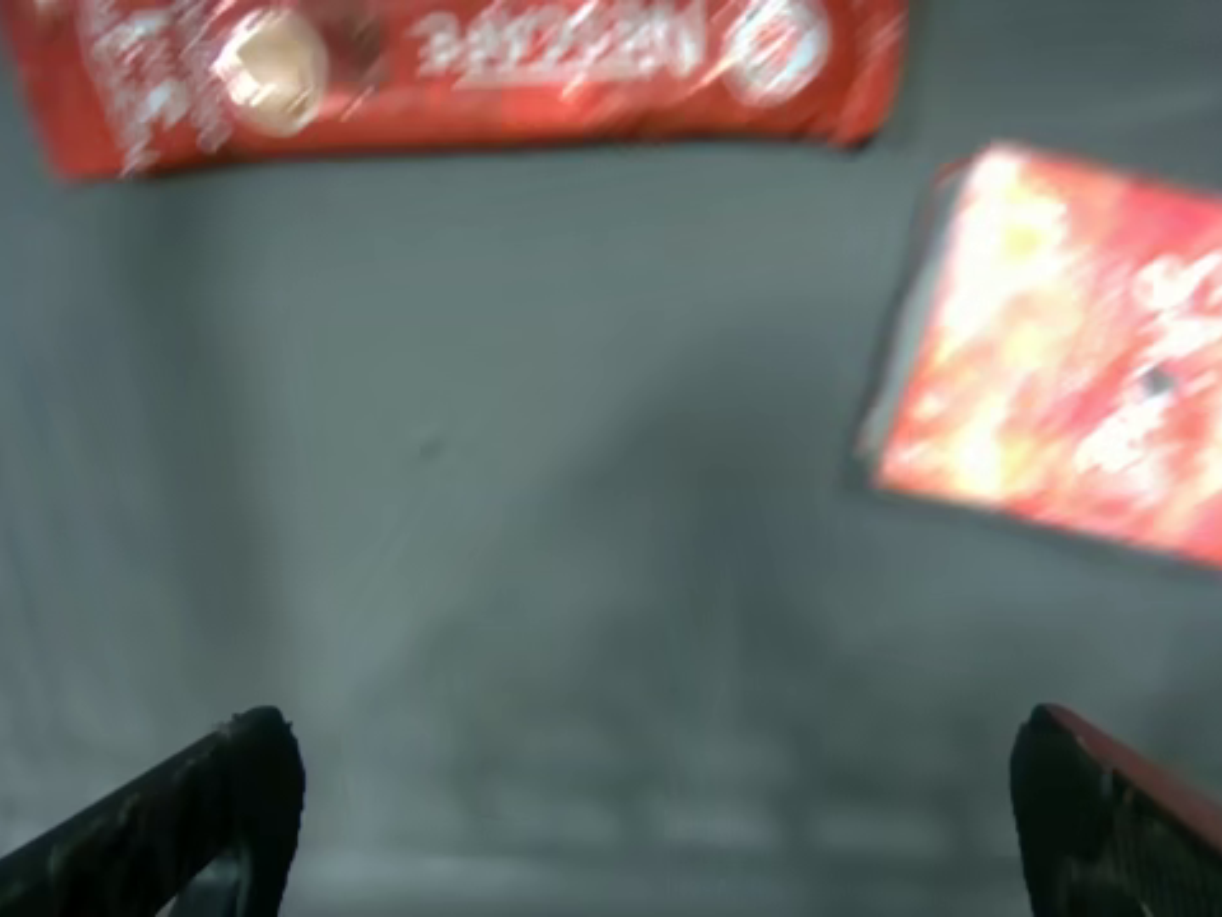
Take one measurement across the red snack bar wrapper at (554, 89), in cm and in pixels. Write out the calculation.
Actual size ≈ 16.2 cm
Opposite edges: (24, 89), (894, 89)
Apparent size = 894 - 24 = 870 px
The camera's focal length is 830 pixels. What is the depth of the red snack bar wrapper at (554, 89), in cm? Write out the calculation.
Depth = focal length × actual size / apparent size = 830 × 16.2 / 870 = 15.5 cm
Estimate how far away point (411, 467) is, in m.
0.171
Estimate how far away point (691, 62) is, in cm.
14.0
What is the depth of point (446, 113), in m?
0.147
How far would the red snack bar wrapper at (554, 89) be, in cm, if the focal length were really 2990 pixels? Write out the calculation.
Depth = focal length × actual size / apparent size = 2990 × 16.2 / 870 = 55.7 cm
